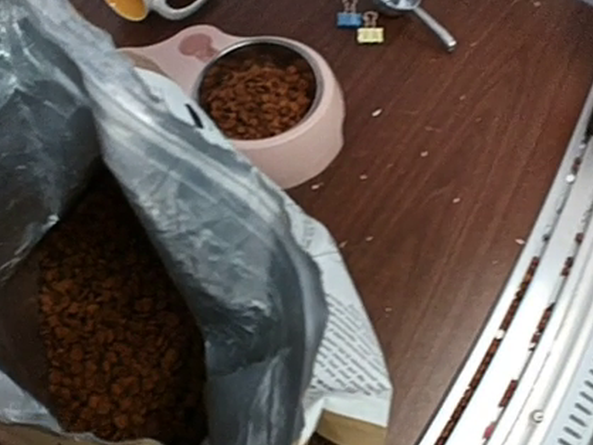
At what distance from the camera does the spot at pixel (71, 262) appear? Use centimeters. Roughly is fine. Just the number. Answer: 28
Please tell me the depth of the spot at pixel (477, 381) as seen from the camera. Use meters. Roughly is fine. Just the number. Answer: 0.34
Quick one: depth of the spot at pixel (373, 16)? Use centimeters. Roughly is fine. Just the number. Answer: 52
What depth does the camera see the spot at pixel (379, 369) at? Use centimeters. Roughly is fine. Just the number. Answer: 19
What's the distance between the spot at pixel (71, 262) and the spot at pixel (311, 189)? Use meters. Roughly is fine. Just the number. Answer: 0.22
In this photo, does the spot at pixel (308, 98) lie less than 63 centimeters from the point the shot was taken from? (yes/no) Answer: Yes
